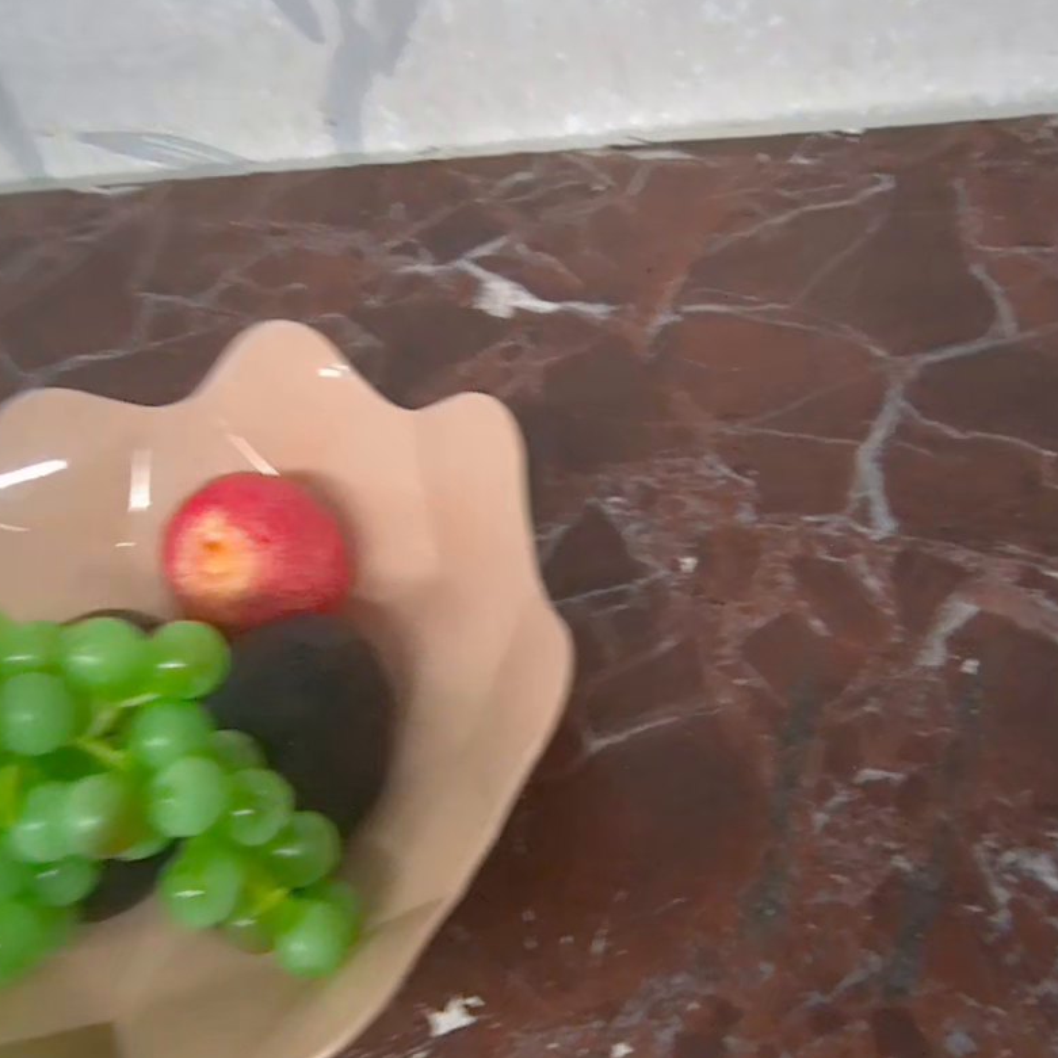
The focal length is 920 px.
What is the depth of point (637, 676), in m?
0.320
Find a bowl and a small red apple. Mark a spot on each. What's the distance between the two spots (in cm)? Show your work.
Bowl: at (156, 1023), depth ≈ 25.7 cm
Small red apple: at (255, 549), depth ≈ 29.1 cm
Difference across the image ≈ 12.8 cm
Depth difference = 29.1 - 25.7 = 3.4 cm
Distance = √(difference across the image² + depth difference²) = √(12.8² + 3.4²) = 13.2 cm
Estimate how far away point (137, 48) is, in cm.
49.5
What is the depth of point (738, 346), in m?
0.388
